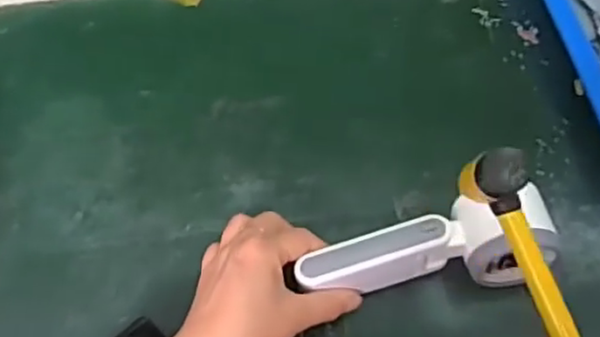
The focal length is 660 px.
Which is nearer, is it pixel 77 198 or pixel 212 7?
pixel 77 198

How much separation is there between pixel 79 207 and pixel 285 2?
0.269 meters

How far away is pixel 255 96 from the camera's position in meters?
0.555

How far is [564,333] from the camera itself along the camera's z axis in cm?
33.4

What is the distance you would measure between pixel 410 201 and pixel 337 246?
3.46 inches

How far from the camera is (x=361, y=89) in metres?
0.555

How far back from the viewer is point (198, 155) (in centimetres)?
52.4

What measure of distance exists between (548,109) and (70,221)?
382mm

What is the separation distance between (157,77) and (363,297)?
27.0cm

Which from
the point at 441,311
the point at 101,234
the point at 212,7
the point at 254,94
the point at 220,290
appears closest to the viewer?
the point at 220,290

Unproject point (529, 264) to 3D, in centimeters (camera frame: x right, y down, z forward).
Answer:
(11.4, 4.8, 33.8)

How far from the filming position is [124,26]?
2.009 feet

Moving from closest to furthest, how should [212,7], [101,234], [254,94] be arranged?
[101,234]
[254,94]
[212,7]

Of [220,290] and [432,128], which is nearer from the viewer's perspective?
[220,290]

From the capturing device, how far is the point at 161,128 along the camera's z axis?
54.3cm

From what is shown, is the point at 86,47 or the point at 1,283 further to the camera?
the point at 86,47

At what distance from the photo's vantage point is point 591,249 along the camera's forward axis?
0.470m

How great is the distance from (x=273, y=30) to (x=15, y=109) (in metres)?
0.236

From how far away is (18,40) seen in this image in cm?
60.4

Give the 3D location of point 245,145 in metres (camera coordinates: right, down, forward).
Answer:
(-0.044, -0.018, 0.525)

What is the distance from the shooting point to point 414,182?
0.500 meters

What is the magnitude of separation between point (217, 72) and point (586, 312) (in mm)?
341

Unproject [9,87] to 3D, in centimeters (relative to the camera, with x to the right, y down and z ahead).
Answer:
(-25.6, -7.1, 56.9)
